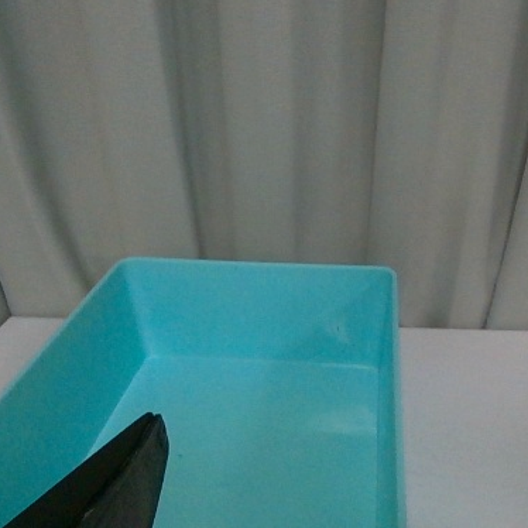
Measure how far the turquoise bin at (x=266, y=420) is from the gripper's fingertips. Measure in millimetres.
375
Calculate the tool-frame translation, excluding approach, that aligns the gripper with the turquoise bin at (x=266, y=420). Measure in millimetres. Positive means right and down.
(-64, 248)
